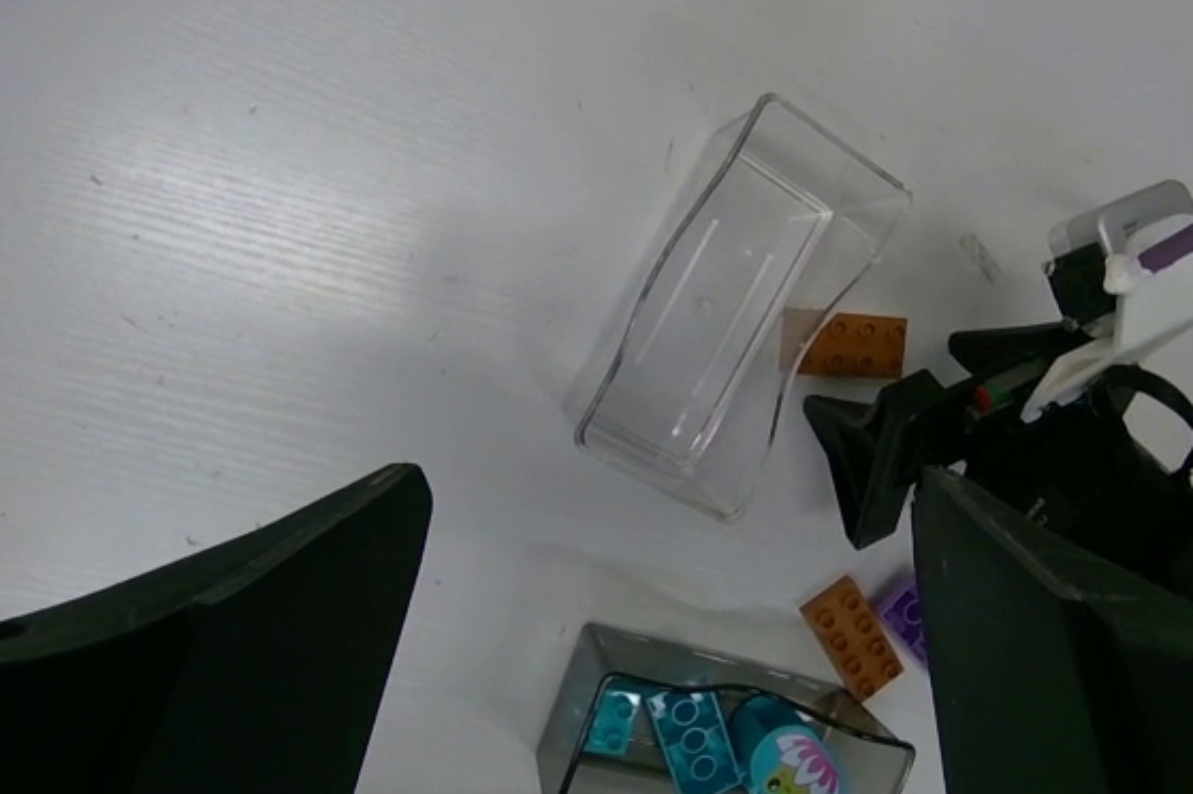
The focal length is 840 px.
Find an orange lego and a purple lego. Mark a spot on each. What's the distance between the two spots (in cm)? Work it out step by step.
Orange lego: pixel (841, 620), depth ≈ 43.3 cm
Purple lego: pixel (899, 609), depth ≈ 43.1 cm
Difference in the image plane ≈ 3.0 cm
Depth difference = 43.3 - 43.1 = 0.2 cm
Straight-line distance = sqrt(difference in the image plane^2 + depth difference^2) = sqrt(3.0^2 + 0.2^2) = 3.0 cm
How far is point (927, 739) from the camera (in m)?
0.470
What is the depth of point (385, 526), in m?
0.130
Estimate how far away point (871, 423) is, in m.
0.329
